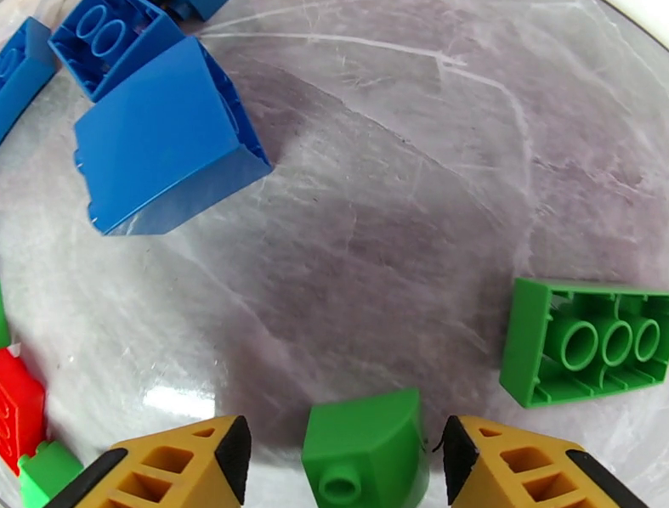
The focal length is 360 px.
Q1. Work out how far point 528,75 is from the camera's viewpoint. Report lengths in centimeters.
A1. Roughly 9.0cm from the viewpoint.

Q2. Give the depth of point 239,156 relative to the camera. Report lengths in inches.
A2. Point 239,156 sits about 2.8in away.

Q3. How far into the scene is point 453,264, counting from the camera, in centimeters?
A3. I'd say 9.5cm.

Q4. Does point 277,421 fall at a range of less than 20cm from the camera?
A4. yes

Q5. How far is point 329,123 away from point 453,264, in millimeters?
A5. Estimated: 51mm.

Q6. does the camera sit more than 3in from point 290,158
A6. yes

